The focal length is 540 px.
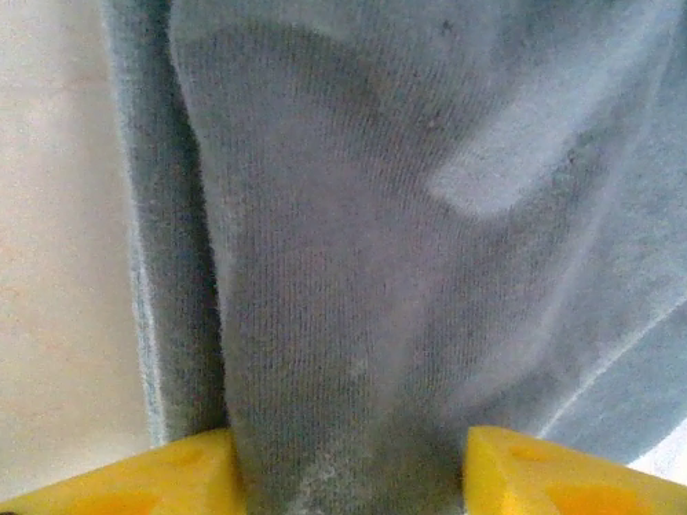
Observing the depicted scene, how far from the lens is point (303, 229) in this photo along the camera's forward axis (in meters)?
0.08

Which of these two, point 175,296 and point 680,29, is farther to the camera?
point 680,29

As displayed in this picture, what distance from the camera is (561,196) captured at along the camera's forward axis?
0.334ft

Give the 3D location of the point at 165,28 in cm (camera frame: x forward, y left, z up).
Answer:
(7.0, 2.3, 3.0)

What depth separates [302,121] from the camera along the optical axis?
7.3 cm

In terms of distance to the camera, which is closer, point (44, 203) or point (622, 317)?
point (44, 203)

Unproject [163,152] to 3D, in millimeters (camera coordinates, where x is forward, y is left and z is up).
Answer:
(74, 25, 15)

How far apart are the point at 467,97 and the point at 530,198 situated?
0.03 metres

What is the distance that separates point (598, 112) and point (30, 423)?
115 millimetres

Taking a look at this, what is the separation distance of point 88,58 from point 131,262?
3.2cm

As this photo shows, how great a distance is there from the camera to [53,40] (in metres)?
0.07

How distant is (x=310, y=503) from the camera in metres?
0.08

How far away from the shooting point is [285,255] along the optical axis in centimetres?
7.5

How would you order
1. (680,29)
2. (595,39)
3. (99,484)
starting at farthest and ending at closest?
(680,29), (595,39), (99,484)

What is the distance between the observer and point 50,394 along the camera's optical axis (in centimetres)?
8.9

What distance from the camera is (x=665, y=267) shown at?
0.412 ft

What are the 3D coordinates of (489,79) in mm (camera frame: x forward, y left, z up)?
(83, -22, 27)

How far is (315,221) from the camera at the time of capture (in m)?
0.08

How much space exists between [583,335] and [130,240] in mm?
93

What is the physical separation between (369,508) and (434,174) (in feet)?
0.18

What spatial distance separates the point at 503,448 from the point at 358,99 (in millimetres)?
55

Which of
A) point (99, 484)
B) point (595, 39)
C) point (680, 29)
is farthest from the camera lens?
point (680, 29)

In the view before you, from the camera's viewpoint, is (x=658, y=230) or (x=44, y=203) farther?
(x=658, y=230)
